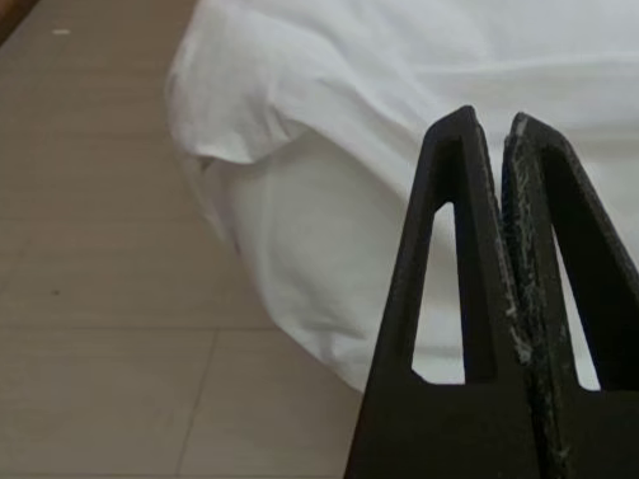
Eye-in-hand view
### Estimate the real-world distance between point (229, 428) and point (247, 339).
4.9 inches.

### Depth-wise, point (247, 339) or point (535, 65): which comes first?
Point (535, 65).

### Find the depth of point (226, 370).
39.1 inches.

